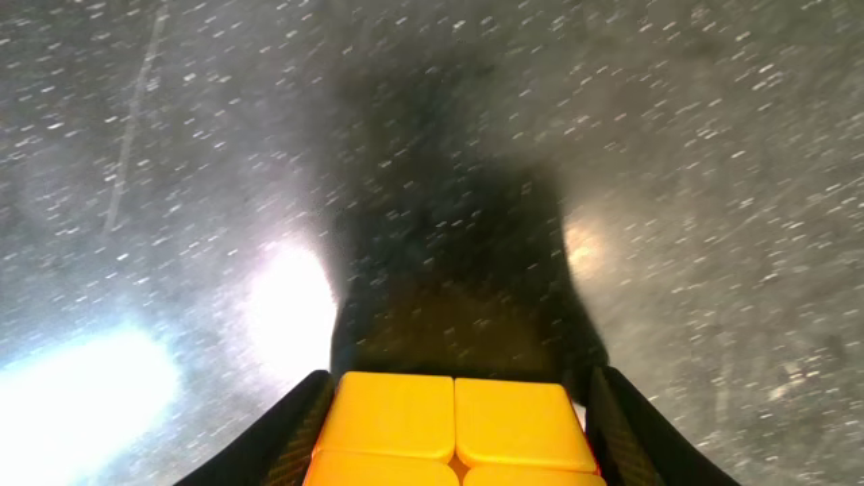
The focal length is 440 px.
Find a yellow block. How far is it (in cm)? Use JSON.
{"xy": [517, 423], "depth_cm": 8.7}
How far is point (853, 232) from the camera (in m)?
0.090
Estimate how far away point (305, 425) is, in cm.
7.9
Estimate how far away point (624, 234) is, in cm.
9.2
